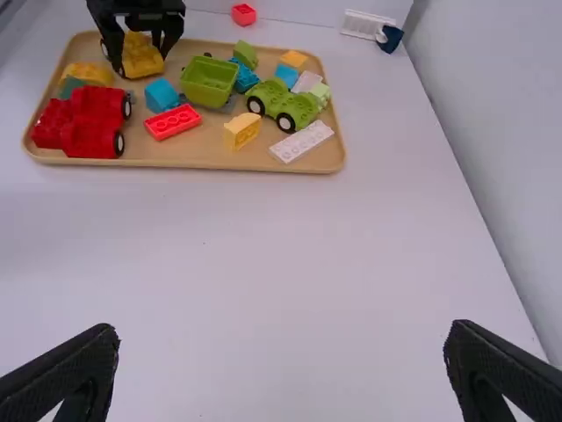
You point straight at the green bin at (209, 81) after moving 10.2 centimeters left and 3.2 centimeters up.
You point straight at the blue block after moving 15.4 centimeters left and 2.2 centimeters up.
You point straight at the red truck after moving 22.3 centimeters left and 0.6 centimeters up.
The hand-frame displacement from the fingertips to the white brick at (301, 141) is 2.3 centimeters right, 3.7 centimeters down and 37.7 centimeters forward.
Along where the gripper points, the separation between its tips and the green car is 41.5 centimeters.
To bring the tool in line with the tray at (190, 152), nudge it left.
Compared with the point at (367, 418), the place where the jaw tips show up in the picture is higher.
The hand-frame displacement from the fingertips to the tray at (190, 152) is 11.4 centimeters left, 4.2 centimeters down and 34.1 centimeters forward.
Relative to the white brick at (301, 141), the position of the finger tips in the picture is lower.
